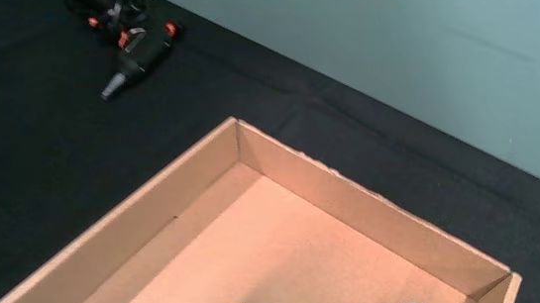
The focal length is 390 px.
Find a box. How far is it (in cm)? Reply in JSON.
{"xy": [248, 225], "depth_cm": 26.1}
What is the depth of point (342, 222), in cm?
26.8
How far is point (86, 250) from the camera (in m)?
0.20
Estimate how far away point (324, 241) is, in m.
0.26
